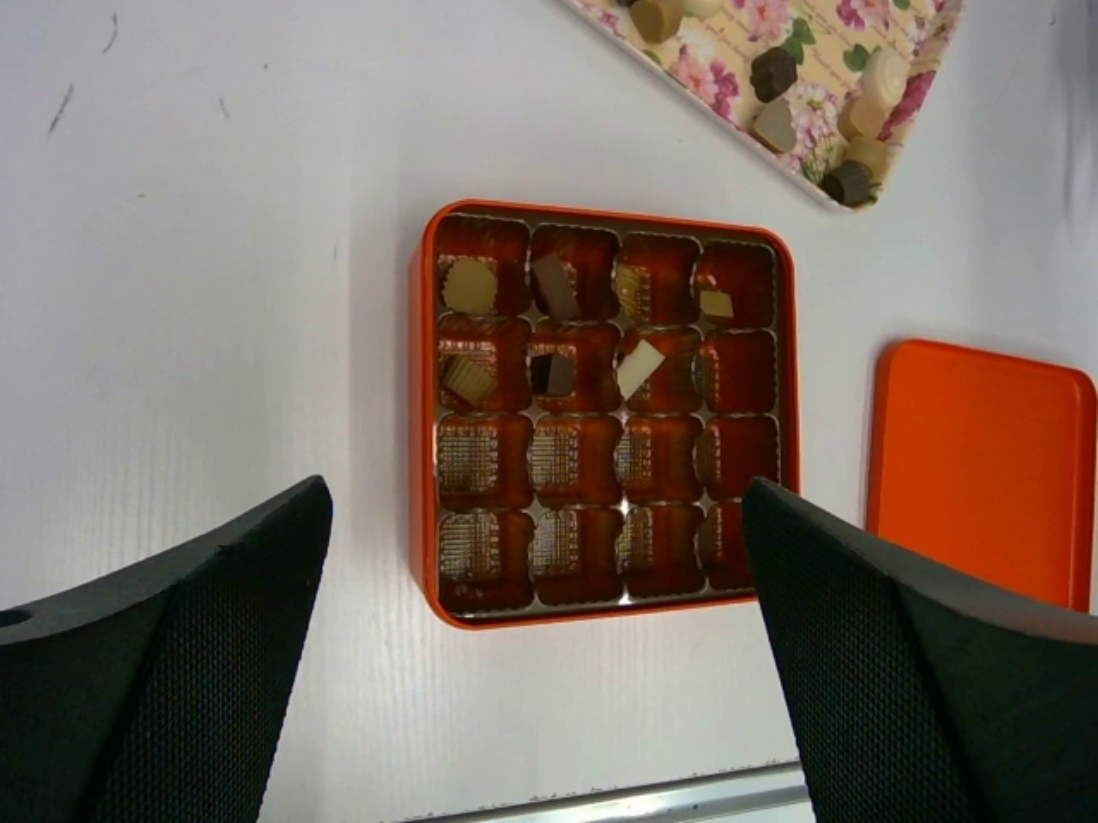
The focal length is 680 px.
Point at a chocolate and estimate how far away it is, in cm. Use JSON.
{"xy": [639, 364], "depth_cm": 34.1}
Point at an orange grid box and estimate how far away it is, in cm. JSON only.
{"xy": [416, 414], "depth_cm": 29.8}
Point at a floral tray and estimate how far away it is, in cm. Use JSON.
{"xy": [687, 71], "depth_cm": 38.0}
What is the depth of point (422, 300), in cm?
27.9
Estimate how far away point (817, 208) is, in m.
0.407
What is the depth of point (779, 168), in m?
0.395
